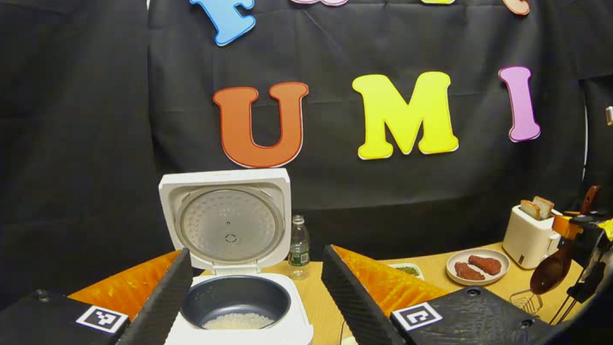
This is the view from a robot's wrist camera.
**Question:** Can you estimate how far the point at x=259, y=110 is from the point at x=223, y=254, in inches? Digits only.
**Answer:** 20.5

**Question:** Measured from the camera, is the point at x=310, y=32 farther than the point at x=231, y=316? True or false?
**Answer:** true

**Question:** So how far away from us is the point at x=259, y=110 in this picture, in inches? Digits only.
**Answer:** 32.8

